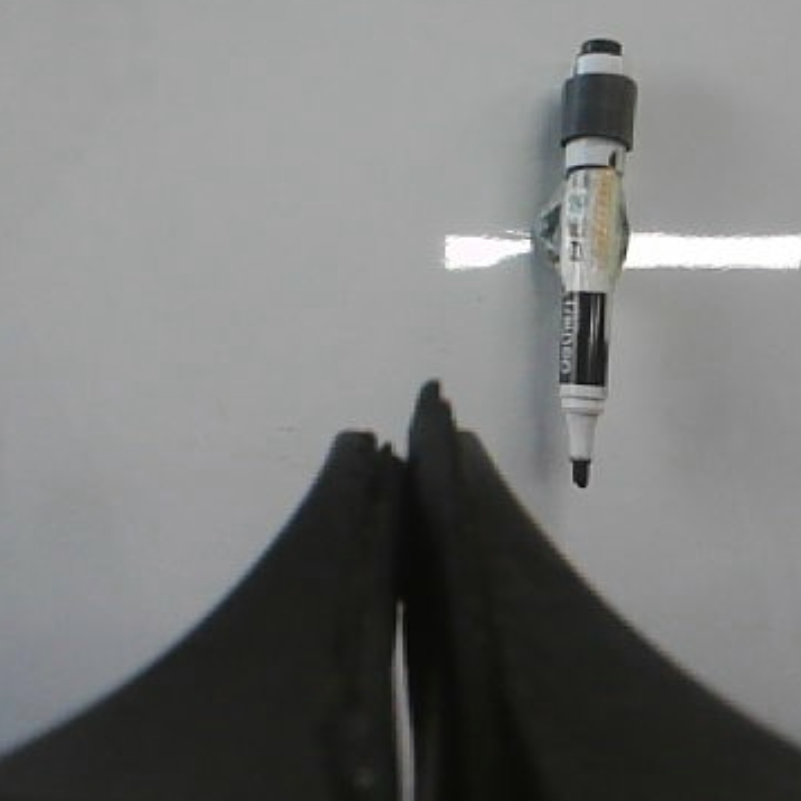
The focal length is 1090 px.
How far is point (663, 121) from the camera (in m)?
0.37
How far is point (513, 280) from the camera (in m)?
0.36
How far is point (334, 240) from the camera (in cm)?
36.1
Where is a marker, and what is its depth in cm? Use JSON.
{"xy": [585, 218], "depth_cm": 34.3}
